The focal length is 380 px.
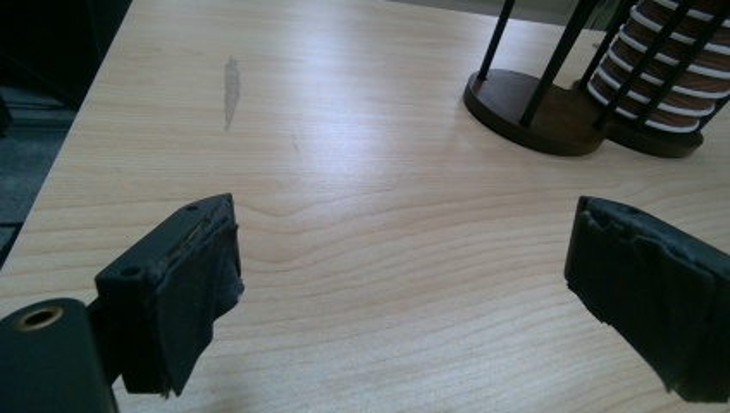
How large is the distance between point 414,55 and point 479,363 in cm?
28.0

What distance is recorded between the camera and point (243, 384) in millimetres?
113

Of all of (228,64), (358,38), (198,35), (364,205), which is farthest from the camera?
(358,38)

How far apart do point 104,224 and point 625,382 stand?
0.208 metres

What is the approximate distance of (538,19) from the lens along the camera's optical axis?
168.7 cm

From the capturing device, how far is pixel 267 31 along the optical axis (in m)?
0.312

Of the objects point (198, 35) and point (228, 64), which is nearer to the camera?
point (228, 64)

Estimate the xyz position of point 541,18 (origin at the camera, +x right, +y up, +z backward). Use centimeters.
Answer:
(80.2, 85.9, -168.5)

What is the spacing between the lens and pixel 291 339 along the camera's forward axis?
126mm

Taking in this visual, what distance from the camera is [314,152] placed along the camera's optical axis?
0.669ft

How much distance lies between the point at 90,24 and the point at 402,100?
109.1cm

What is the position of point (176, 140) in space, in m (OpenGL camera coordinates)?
(-0.096, 0.034, -0.189)

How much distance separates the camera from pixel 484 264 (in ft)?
0.552

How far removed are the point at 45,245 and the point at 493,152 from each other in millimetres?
230

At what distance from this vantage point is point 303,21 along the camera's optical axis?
34.7 centimetres

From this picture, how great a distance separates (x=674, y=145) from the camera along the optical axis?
276 millimetres

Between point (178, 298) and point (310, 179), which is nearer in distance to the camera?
point (178, 298)
